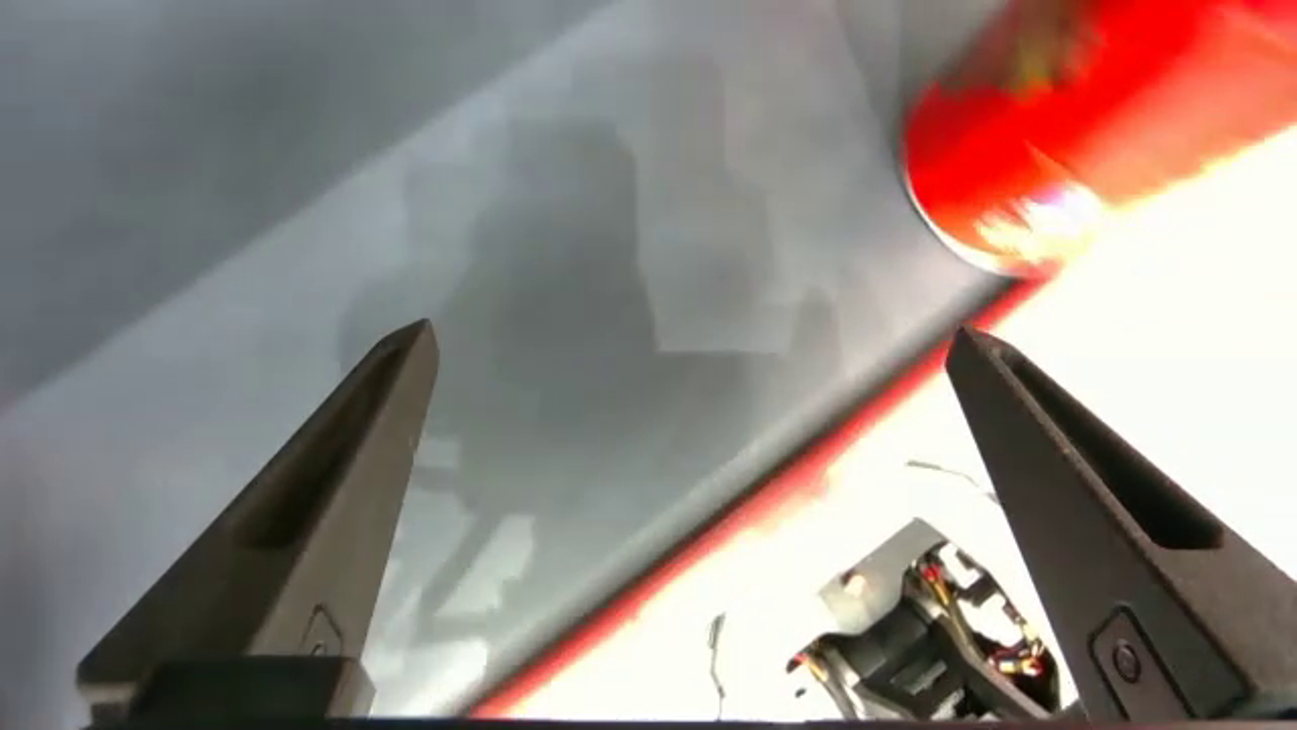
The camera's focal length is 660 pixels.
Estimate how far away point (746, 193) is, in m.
0.199
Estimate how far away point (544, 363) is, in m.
0.192
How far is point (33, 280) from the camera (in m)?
0.194
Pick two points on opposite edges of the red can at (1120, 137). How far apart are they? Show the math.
Physical span ≈ 8.9 cm
Edges: (904, 137), (1263, 137)
Span in pixels = 1263 − 904 = 359 px
